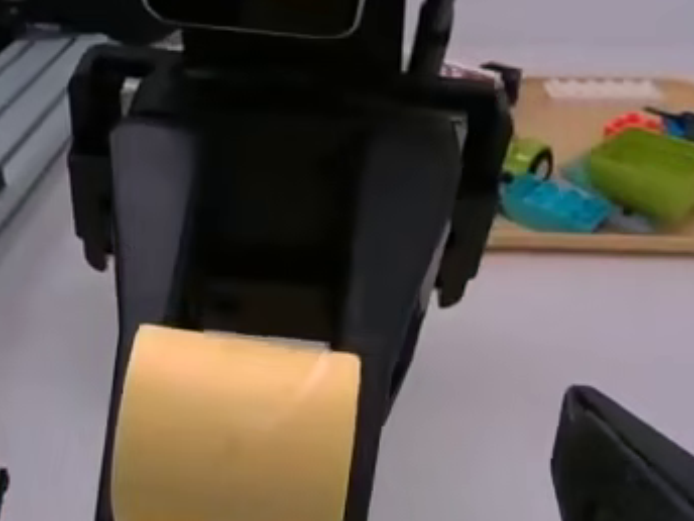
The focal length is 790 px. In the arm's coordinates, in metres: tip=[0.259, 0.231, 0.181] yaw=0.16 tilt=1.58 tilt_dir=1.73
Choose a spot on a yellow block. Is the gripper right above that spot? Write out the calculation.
Yellow block: pixel (235, 427)
Going straight down, the gripper lands at: (278, 511)
Error right in the picture ~ -0.005 m
Error up in the picture ~ 0.007 m
Picture right, in the arm's axes = (cos(yaw), sin(yaw)) = (cos(0.16), sin(0.16)) = (0.987, 0.159)
Picture up, in the arm's axes = (-sin(yaw), cos(yaw)) = (-0.159, 0.987)
Move = error right * picture right + error up * picture up = -0.005 * (0.987, 0.159) + 0.007 * (-0.159, 0.987) = (-0.006, 0.006) m
New position = tip + move = (0.259, 0.231) + (-0.006, 0.006) = (0.253, 0.237) m
Distance to move = sqrt((-0.006)**2 + 0.006**2) = 0.008 m
Lined up (within 0.02 m)? 0.008 < 0.02, so yes
